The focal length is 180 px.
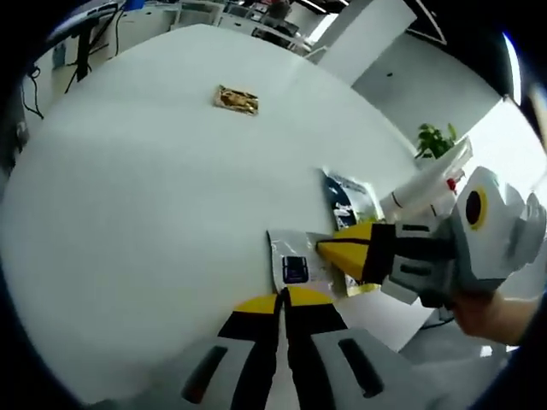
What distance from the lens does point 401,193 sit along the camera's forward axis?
223 millimetres

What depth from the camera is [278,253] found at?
139 mm

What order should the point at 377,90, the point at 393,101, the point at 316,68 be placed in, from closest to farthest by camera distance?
the point at 316,68
the point at 393,101
the point at 377,90

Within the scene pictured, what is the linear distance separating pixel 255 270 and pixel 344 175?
0.616ft

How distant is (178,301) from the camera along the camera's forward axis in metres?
0.088

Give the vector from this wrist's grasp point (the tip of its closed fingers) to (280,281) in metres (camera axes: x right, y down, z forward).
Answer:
(0.005, 0.008, 0.003)

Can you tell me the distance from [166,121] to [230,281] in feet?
0.539

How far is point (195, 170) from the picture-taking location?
0.457ft

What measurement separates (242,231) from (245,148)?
0.301ft

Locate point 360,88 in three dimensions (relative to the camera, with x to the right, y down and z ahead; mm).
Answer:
(1616, -2260, 2720)

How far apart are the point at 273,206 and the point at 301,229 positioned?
3.2 cm

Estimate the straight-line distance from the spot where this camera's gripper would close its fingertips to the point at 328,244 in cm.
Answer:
5.6

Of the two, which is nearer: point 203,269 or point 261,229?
point 203,269

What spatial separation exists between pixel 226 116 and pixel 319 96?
0.328 m

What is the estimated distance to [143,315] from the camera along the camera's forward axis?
0.071 metres

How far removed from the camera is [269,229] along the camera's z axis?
14.6 cm

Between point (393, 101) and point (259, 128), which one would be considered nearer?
point (259, 128)

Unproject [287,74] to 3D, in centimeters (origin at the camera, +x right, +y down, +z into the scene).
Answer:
(2.8, -35.1, 39.8)

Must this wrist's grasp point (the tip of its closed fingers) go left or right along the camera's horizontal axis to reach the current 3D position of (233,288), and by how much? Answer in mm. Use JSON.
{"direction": "left", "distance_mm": 27}

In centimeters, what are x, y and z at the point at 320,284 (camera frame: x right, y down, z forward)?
(3.7, 6.9, 14.1)

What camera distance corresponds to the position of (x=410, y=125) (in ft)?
6.472

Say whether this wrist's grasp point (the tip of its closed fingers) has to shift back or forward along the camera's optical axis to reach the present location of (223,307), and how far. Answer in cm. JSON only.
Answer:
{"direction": "back", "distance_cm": 2.4}

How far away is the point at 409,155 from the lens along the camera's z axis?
0.767 metres

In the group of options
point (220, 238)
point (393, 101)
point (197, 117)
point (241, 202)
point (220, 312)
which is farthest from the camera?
point (393, 101)

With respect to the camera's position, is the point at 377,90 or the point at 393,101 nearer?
the point at 393,101

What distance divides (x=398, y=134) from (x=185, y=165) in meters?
1.325

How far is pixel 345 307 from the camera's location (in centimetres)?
14.1
